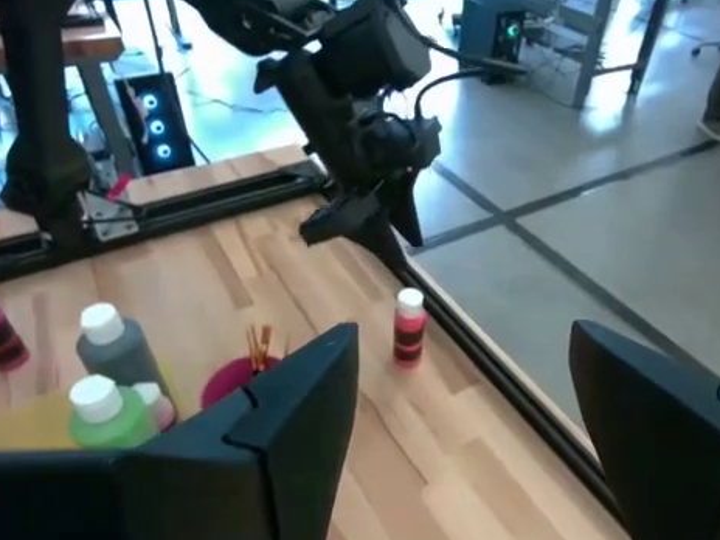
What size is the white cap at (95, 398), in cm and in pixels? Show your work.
Real size: about 3.4 cm
Endpoints: (85, 377), (107, 420)
Size in pixels = sqrt((107 - 85)^2 + (420 - 377)^2) = 48 px
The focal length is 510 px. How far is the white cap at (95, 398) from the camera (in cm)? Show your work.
Distance = focal length * real size / size in pixels = 510 * 3.4 / 48 = 36.1 cm
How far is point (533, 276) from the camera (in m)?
2.027
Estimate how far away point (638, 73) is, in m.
3.499
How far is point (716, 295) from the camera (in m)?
2.006
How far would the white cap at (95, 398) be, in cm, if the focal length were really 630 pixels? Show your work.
Distance = focal length * real size / size in pixels = 630 * 3.4 / 48 = 44.6 cm
